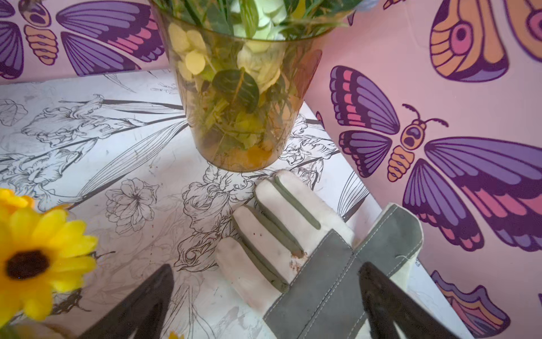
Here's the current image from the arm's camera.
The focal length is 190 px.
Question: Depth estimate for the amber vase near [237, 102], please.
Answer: Estimated at 173 mm.

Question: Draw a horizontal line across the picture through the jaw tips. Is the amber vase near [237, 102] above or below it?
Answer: In the picture, the amber vase near [237, 102] is above the jaw tips.

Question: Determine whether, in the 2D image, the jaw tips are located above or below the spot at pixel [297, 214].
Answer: In the 2D image, the jaw tips are below the spot at pixel [297, 214].

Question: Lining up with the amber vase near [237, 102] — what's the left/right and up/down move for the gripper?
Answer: Slide 28 mm to the left and 59 mm up.

